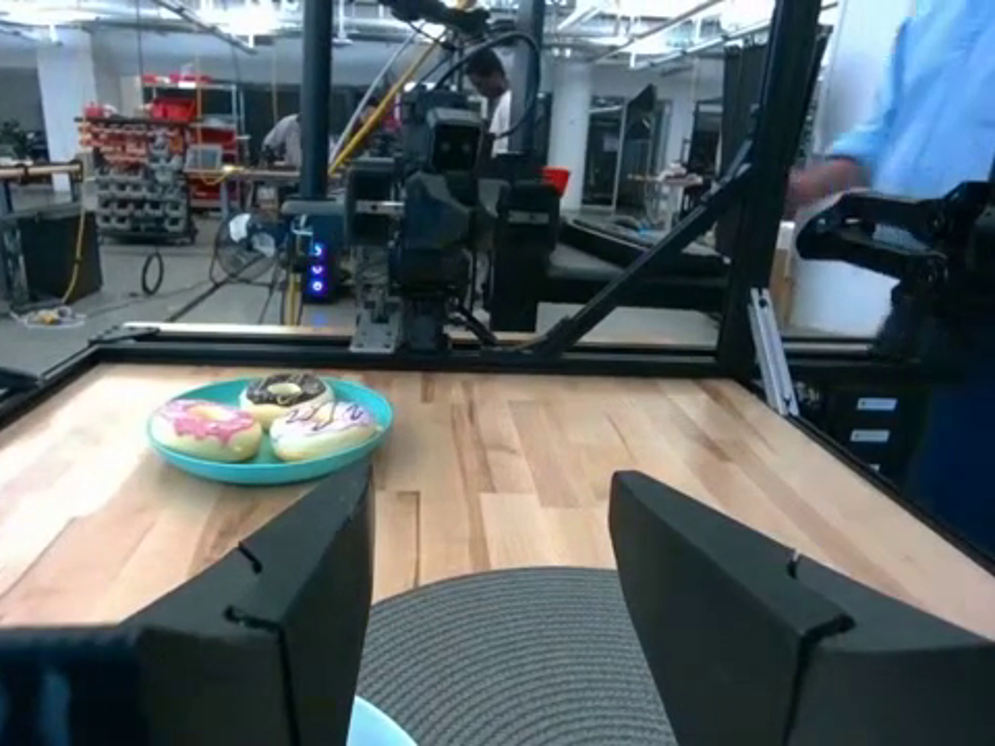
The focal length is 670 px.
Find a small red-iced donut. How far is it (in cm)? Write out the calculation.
Pixel: (208, 432)
Edge pixels: (153, 418), (260, 442)
Size in pixels = √((260 - 153)² + (442 - 418)²) = 110 px
Actual size ≈ 7.6 cm
Distance = focal length · actual size / size in pixels = 670 · 7.6 / 110 = 46.3 cm
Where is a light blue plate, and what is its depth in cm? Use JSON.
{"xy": [262, 469], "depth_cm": 43.2}
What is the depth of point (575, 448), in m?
0.521
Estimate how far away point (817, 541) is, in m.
0.408
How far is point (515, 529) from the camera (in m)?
0.415
